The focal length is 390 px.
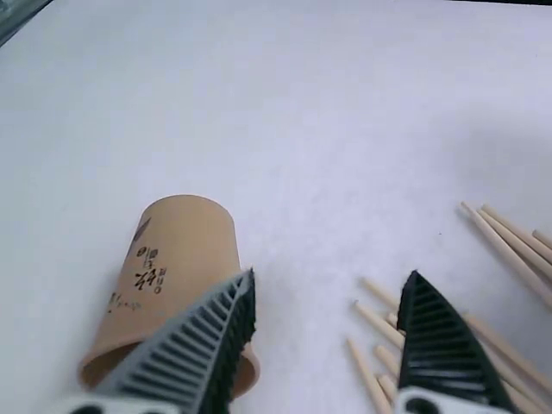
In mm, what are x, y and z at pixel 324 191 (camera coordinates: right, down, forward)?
(32, -11, 259)

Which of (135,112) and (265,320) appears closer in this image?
(265,320)

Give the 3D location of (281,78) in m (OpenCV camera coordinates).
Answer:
(0.004, -0.114, 0.343)

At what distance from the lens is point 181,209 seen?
0.185 m

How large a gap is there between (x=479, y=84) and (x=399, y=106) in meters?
0.065

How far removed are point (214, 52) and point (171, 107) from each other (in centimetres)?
8.5

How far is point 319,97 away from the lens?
319 millimetres

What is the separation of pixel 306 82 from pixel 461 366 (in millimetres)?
286

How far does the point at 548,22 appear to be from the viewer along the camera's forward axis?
34.1 cm

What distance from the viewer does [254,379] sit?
0.559 ft

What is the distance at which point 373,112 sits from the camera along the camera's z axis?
299 mm

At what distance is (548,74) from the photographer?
0.298 metres

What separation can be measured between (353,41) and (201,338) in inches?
13.31

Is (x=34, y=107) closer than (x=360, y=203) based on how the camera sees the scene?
No

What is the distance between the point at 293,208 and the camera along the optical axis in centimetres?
25.3

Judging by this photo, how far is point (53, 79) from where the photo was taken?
0.389 m

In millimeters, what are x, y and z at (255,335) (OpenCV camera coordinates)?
(-11, 68, 207)

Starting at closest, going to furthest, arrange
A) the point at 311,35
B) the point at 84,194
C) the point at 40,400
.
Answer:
the point at 40,400, the point at 84,194, the point at 311,35

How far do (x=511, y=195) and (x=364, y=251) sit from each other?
9.7 cm

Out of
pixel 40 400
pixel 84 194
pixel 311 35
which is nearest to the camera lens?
pixel 40 400

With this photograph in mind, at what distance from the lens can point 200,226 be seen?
0.586 ft

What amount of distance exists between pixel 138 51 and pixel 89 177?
173 millimetres

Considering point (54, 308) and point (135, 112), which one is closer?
point (54, 308)
